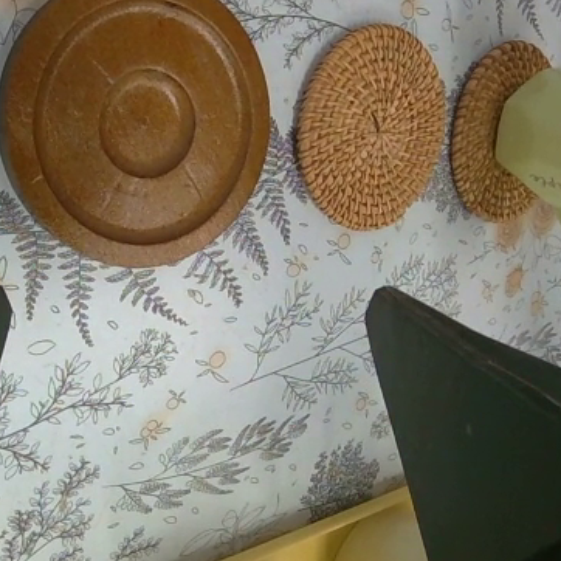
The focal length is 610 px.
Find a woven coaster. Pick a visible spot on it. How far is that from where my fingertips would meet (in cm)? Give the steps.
Where the fingertips would meet: at (185, 298), depth ≈ 14.9 cm
Woven coaster: at (371, 129), depth ≈ 29.0 cm
Forward = object depth − fingertip depth = 29.0 − 14.9 = 14.1 cm
Right of the fingertips ≈ 8.6 cm
Down from the fingertips ≈ -6.4 cm
Total distance = √(forward² + right² + down²) = √(14.1² + 8.6² + (-6.4)²) = 17.7 cm
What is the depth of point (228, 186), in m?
0.25
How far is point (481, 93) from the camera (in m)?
0.33
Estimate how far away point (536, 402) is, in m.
0.08
